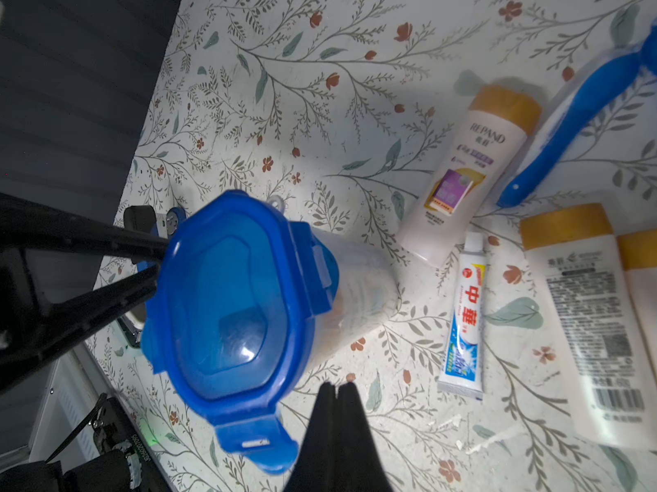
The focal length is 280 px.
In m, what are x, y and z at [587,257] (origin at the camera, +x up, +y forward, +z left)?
(-0.006, 0.148, -0.146)

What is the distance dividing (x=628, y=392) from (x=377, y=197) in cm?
18.8

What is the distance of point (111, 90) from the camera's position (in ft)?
1.51

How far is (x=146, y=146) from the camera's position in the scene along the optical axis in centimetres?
44.1

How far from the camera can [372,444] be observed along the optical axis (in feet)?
0.22

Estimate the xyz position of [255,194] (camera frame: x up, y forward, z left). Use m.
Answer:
(0.054, 0.315, 0.082)

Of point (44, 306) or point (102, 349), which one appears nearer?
point (44, 306)

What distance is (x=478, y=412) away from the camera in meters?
0.19

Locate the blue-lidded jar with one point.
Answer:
(232, 306)

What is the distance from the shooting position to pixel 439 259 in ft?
0.62

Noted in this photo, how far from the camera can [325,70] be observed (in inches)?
11.01

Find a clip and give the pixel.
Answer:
(257, 443)

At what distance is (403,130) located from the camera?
0.23m

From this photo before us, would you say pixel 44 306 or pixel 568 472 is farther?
pixel 568 472

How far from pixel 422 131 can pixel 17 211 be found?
0.781 ft

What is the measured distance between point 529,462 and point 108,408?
20.37 inches

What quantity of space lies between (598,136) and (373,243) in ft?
0.54

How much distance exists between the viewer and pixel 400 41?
24.0 cm
